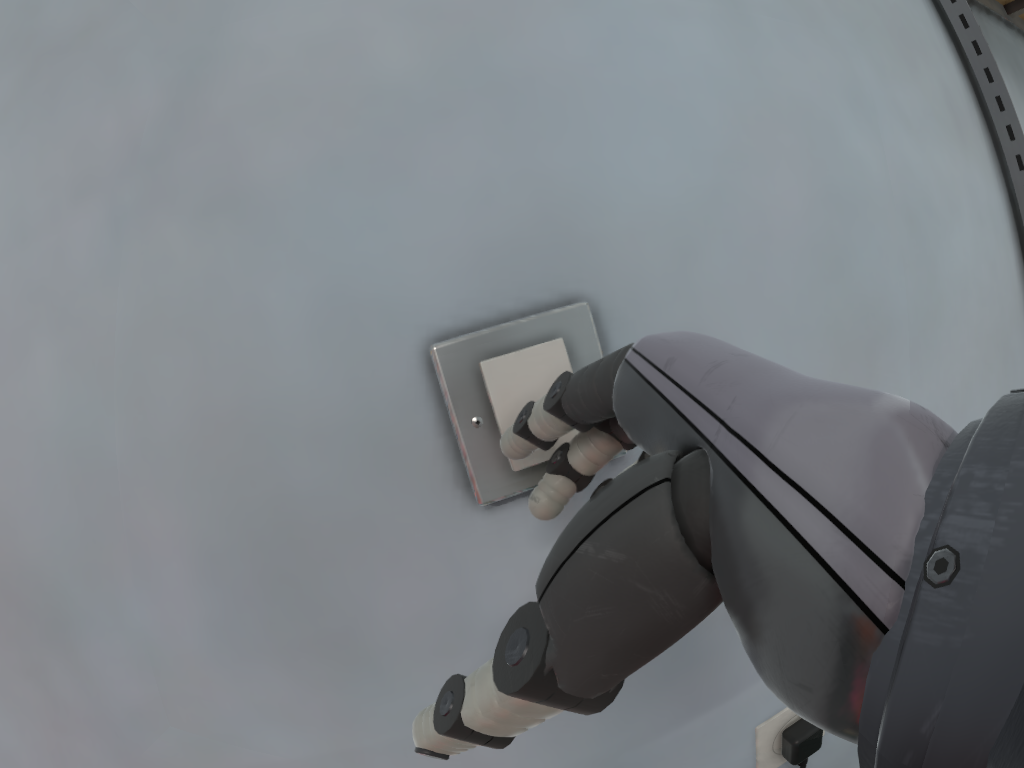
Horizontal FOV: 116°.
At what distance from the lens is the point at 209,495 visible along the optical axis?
0.23 m

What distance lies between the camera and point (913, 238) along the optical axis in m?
0.33

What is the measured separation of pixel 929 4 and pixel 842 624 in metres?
0.78

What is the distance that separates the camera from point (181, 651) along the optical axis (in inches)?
9.00

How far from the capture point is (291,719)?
244mm

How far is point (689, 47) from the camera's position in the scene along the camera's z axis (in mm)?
279

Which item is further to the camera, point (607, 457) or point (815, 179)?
point (815, 179)

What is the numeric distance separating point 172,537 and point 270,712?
124mm

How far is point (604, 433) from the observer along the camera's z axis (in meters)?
0.18

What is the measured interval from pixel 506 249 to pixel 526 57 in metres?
0.12

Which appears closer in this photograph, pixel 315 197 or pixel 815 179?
pixel 315 197

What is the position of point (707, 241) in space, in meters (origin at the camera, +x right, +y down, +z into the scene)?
(0.119, -0.087, 0.284)

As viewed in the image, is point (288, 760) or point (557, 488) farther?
point (288, 760)

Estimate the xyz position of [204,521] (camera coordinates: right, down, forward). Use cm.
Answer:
(-16.6, 7.4, 23.2)

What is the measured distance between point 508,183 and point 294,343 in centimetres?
14.0

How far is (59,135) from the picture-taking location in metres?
0.20

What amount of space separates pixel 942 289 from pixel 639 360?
0.44 m

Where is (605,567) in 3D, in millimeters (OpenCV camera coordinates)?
(15, 29, 75)

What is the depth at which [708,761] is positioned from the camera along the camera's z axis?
310mm

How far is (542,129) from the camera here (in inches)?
10.26

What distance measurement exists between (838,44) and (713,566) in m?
0.48
